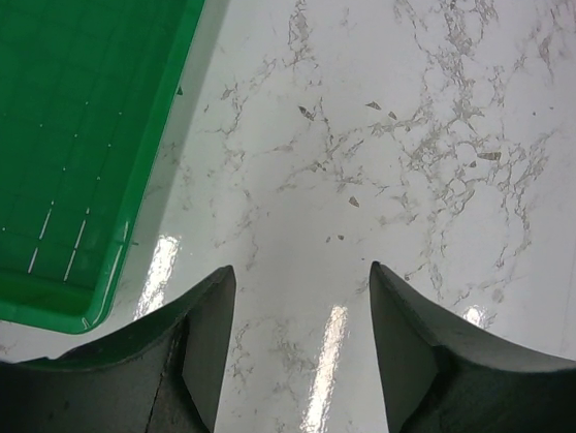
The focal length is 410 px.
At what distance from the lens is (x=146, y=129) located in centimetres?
27.1

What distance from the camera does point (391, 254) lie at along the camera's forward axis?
357 millimetres

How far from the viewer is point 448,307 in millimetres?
361

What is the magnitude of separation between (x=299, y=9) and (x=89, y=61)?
184 millimetres

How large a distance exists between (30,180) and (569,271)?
0.489m

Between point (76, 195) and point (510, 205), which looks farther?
point (510, 205)

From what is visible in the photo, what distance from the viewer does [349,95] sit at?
0.366 metres

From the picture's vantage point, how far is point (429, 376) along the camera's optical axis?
7.6 centimetres

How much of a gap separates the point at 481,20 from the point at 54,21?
1.273ft

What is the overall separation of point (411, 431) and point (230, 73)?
0.320 metres

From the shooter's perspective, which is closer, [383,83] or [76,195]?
[76,195]

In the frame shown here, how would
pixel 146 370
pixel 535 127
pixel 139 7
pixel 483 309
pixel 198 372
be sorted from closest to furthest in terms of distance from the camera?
pixel 146 370, pixel 198 372, pixel 139 7, pixel 483 309, pixel 535 127

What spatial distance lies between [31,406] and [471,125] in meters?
0.411

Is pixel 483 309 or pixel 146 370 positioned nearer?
pixel 146 370

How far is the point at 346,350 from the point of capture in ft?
1.118

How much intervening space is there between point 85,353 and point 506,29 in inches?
18.55

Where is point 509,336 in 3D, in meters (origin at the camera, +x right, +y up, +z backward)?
(0.209, -0.113, -0.368)

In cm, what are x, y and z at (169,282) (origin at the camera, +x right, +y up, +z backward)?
(-9.3, -5.2, -32.3)

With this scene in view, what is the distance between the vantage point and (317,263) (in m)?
0.344

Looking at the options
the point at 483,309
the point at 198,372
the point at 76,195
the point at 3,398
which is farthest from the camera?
the point at 483,309

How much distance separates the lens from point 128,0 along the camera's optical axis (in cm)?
33.9

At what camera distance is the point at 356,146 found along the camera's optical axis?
1.186ft

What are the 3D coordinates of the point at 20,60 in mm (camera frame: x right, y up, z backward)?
(-206, 120, -320)
